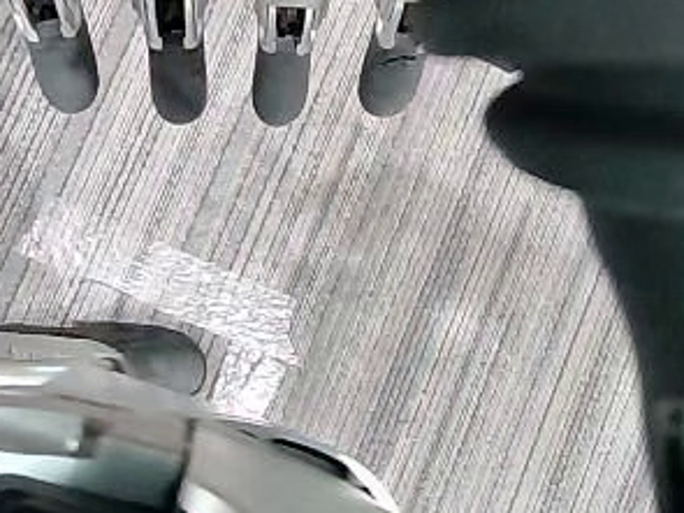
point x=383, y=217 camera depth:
25.0 inches
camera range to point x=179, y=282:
23.1 inches
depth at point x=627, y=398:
28.3 inches
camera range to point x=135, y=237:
22.7 inches
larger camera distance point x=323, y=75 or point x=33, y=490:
Point x=323, y=75
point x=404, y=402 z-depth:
25.7 inches
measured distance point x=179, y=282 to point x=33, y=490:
17.7 inches
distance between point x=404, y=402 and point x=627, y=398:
8.8 inches
